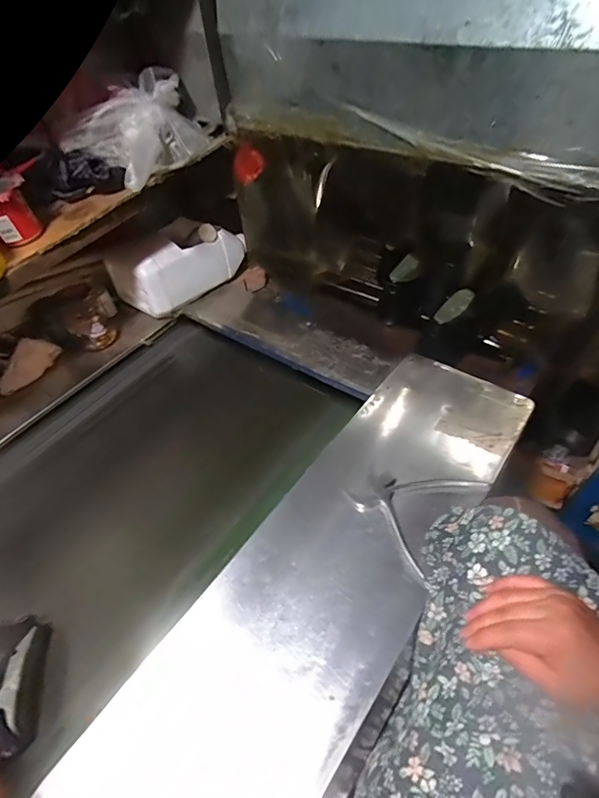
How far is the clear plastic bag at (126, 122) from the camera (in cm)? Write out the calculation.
Edge pixels: (63, 151), (179, 76)
Physical size: about 23.1 cm
Size in pixels = sqrt((179 - 63)^2 + (151 - 76)^2) = 138 px
Focal length: about 420 px
Distance = focal length * physical size / size in pixels = 420 * 23.1 / 138 = 70.3 cm
